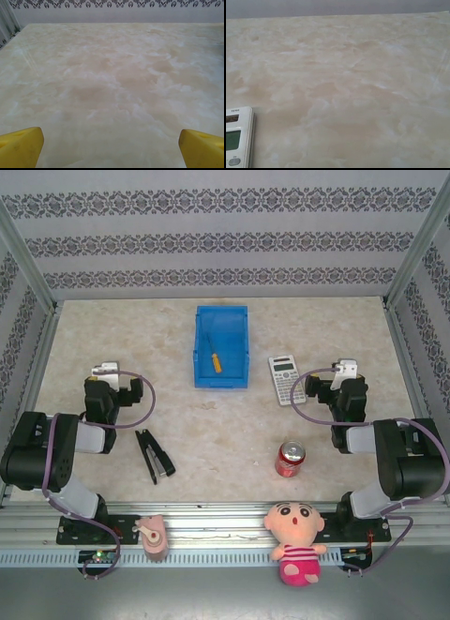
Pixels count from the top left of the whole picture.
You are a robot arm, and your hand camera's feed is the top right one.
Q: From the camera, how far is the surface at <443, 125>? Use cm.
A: approximately 22cm
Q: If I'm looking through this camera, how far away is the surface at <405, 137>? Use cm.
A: approximately 21cm
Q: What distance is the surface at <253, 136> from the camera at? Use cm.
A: approximately 20cm
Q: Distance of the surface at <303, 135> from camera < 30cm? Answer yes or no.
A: yes
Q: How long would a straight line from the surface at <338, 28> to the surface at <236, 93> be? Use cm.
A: approximately 21cm
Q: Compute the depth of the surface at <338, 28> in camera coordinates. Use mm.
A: approximately 383mm
